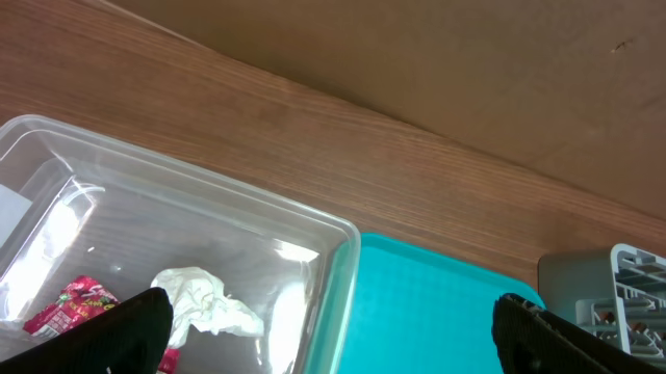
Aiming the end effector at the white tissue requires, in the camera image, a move down.
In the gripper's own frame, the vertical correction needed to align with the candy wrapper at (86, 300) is 15.5 cm down.
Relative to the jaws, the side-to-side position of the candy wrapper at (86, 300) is 22.5 cm to the left.
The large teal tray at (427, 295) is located 36.7 cm from the end effector's fingertips.
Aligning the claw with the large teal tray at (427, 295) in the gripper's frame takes 11.8 cm to the right and 23.8 cm down.
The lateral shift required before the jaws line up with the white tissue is 11.1 cm to the left.
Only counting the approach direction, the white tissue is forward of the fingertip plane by 16.3 cm.
